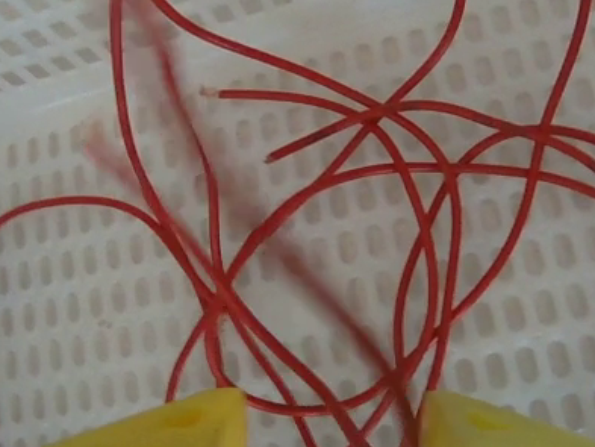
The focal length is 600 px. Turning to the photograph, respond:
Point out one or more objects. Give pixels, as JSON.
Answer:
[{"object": "blurred red strand", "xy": [173, 100]}]

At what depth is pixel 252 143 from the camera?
20.9 centimetres

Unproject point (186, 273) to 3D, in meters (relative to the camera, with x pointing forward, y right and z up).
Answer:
(0.209, -0.038, -0.017)

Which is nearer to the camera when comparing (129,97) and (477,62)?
(477,62)

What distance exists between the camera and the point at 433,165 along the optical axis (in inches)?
7.45

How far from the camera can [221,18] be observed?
203 mm

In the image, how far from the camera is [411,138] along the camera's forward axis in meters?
0.194

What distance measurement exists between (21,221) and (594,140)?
0.669ft

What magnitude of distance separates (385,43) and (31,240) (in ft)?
0.489

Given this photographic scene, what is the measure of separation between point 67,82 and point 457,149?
0.473ft

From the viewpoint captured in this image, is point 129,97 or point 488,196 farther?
point 129,97

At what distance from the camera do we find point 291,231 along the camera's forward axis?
202 millimetres

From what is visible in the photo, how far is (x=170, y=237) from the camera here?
213 mm

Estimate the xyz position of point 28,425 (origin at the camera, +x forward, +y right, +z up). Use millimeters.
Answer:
(221, -97, -72)

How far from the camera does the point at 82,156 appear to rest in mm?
226

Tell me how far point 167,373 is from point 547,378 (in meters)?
0.124

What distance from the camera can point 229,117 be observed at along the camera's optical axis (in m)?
0.212
